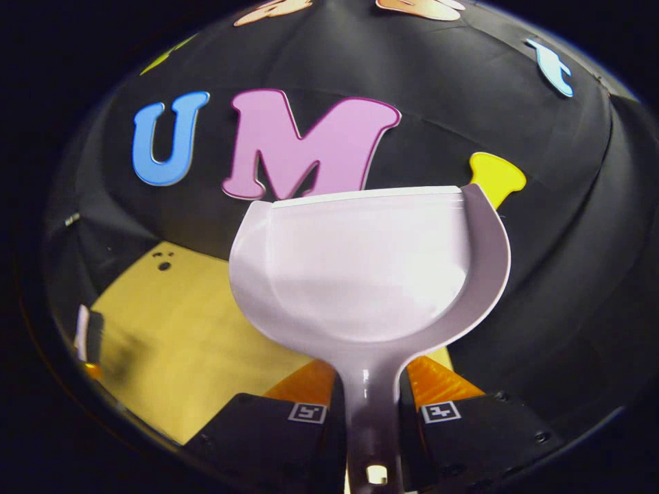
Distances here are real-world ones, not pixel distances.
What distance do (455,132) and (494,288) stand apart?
435 mm

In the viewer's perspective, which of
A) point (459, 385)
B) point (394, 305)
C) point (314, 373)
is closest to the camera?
point (459, 385)

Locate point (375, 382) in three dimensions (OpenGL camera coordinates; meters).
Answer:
(0.020, -0.079, -0.091)

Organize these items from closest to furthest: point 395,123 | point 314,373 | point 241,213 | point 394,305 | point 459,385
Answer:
point 459,385 < point 314,373 < point 394,305 < point 395,123 < point 241,213

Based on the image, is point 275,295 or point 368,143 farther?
point 368,143

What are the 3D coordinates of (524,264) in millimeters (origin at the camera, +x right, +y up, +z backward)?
(564, -56, -456)

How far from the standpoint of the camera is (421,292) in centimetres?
13.9

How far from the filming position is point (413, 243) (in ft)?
0.502

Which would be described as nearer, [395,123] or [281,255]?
[281,255]

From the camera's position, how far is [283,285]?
0.549 feet

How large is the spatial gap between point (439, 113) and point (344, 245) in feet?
1.365

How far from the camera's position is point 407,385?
0.081m

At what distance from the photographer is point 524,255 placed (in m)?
0.444

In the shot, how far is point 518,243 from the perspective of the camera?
439 millimetres

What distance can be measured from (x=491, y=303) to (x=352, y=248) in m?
0.106

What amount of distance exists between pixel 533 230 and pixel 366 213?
56.3 centimetres

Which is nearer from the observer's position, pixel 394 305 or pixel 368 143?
pixel 394 305

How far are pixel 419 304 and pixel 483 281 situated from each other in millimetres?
48

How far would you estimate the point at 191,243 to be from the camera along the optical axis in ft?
2.224

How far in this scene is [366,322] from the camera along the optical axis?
0.463 feet

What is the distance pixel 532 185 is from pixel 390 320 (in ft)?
1.801

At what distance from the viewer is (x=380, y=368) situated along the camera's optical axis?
0.100 meters

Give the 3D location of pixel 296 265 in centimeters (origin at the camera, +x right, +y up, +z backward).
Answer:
(-2.6, -1.6, -17.2)
